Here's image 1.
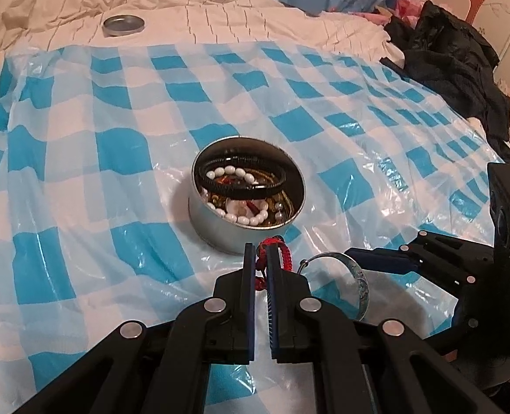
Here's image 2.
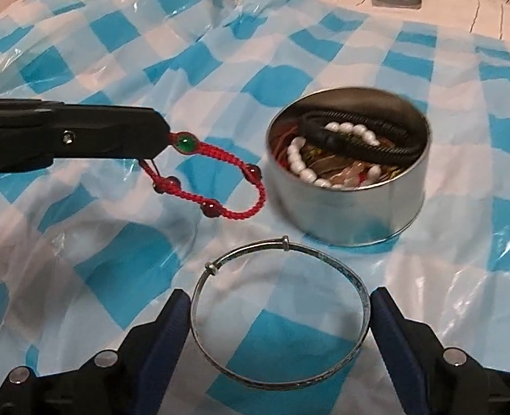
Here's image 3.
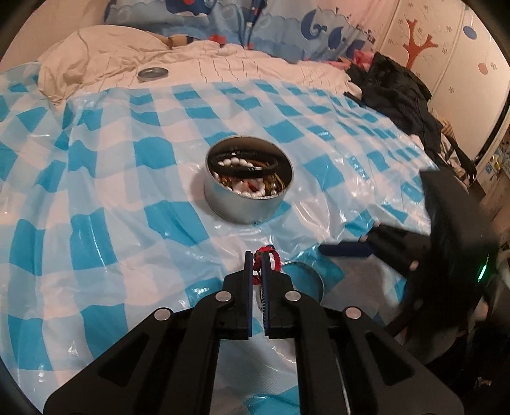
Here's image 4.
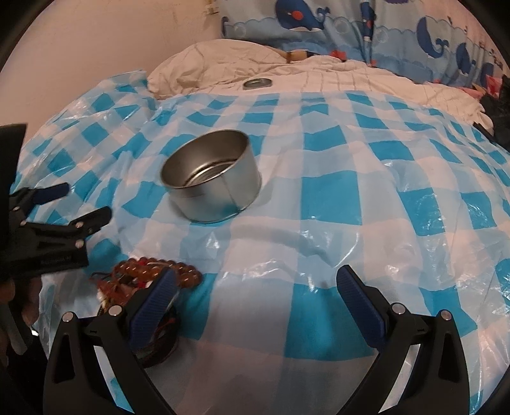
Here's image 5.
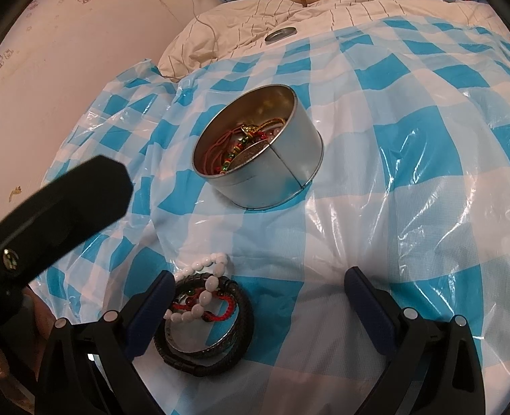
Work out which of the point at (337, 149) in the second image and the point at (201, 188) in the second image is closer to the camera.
point at (337, 149) in the second image

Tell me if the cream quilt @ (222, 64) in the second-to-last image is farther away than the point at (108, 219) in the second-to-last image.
Yep

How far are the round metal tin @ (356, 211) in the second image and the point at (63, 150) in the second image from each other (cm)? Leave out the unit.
13.4

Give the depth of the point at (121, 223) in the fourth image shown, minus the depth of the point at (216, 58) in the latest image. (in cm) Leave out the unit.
-40.5

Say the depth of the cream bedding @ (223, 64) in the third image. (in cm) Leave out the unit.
58.4

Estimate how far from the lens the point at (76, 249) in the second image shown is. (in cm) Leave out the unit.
18.3

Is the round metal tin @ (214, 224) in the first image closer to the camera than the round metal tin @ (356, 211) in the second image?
Nope

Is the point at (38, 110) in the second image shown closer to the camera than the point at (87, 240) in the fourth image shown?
Yep

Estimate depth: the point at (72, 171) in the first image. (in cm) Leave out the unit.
20.4

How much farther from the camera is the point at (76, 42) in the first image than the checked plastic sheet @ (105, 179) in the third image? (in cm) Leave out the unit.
20.4

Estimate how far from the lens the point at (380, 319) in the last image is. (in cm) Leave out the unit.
6.1

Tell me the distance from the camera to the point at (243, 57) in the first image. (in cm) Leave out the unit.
45.7

